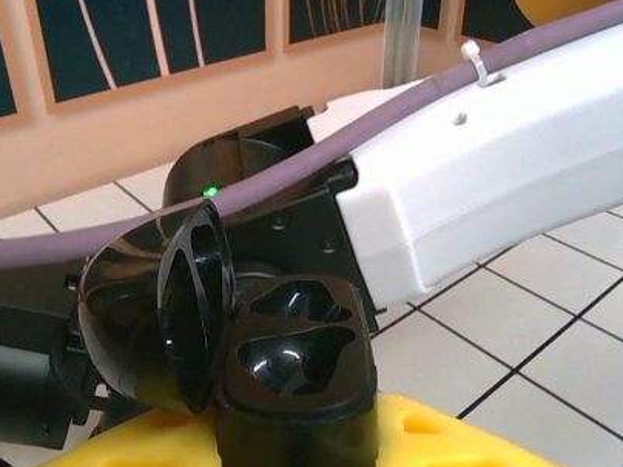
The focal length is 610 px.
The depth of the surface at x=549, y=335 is 53.2 cm.
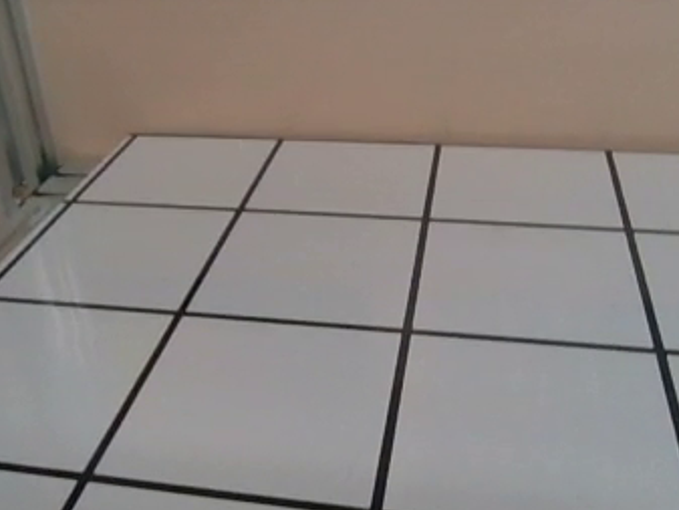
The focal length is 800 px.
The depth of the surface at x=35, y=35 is 51.3 cm.
